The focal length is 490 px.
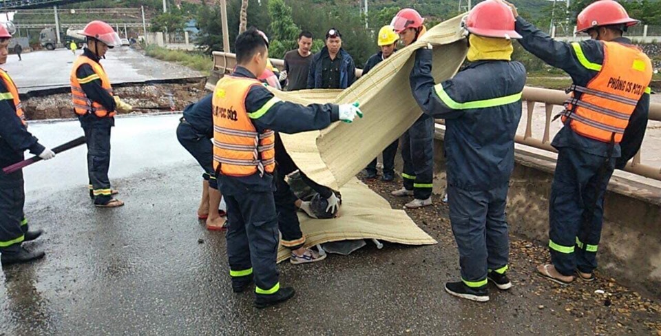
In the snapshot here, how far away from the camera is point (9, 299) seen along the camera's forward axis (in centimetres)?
355

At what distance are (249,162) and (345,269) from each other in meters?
1.28

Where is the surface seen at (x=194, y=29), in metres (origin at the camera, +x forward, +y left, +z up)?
(69.00, 19.15, 19.54)

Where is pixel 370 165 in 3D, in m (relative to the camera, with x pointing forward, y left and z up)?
(6.32, -0.51, 0.03)

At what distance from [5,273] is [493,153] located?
3.88m

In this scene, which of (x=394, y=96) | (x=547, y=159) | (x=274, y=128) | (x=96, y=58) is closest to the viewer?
(x=274, y=128)

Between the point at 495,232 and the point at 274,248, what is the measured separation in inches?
61.3

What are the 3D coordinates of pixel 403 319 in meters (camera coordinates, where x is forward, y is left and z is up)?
(3.20, -0.48, -0.99)

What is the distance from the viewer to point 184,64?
2730 cm

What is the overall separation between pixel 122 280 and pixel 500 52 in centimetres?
321

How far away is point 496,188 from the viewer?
3.27 m

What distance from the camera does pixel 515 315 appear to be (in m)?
3.21

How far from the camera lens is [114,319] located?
10.7 ft

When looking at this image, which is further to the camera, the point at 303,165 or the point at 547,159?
the point at 547,159

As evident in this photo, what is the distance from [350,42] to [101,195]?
20.7 meters

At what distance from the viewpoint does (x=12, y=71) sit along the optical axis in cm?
2406

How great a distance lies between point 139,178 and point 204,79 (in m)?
13.1

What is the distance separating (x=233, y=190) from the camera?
323 centimetres

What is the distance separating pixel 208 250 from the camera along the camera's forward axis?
4.32 meters

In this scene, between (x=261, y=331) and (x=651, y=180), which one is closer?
(x=261, y=331)

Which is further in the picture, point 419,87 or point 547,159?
point 547,159

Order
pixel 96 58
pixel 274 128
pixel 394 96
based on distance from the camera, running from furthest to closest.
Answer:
pixel 96 58
pixel 394 96
pixel 274 128

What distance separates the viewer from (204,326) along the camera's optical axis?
3164mm
